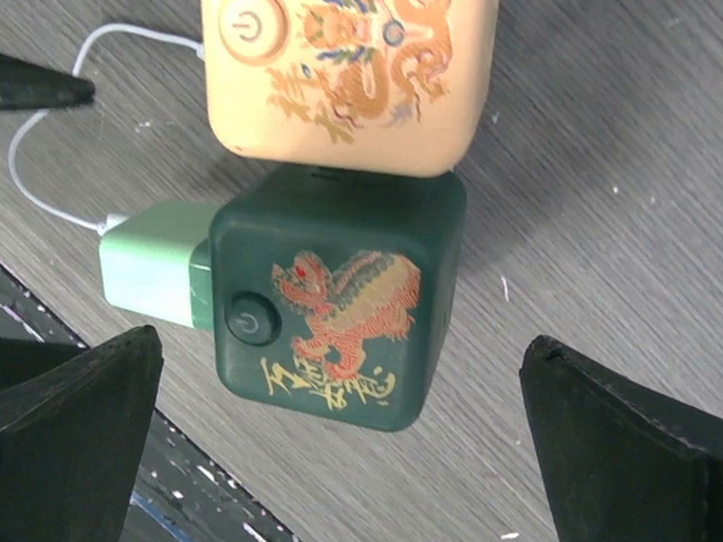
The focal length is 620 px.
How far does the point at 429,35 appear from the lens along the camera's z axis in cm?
11.4

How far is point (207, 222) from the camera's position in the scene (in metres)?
0.190

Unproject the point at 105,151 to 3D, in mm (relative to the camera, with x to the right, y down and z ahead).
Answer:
(-103, -48, 249)

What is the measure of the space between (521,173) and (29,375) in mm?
169

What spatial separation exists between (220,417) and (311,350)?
163 millimetres

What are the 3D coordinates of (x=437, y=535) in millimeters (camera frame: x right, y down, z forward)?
(36, 124, 291)

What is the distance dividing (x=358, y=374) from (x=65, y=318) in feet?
0.667

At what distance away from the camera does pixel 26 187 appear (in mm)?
268

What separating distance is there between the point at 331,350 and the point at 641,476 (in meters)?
0.080

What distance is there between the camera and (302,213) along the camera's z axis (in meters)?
0.142

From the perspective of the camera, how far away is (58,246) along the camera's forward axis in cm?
27.8

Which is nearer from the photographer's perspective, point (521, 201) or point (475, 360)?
point (521, 201)

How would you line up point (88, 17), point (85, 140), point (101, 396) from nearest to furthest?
point (101, 396), point (88, 17), point (85, 140)

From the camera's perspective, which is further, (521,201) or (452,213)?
(521,201)

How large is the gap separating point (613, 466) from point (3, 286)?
29.6 centimetres

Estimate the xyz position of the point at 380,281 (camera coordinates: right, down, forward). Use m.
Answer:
(0.004, 0.002, 0.140)

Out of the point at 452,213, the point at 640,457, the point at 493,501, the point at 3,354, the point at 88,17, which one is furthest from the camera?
the point at 493,501

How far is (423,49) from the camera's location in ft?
0.378

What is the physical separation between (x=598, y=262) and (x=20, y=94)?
0.592 feet

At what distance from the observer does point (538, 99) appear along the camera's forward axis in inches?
7.67

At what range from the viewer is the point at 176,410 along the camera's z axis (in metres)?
0.303

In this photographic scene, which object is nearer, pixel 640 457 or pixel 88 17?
pixel 640 457

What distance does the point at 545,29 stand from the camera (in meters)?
0.185
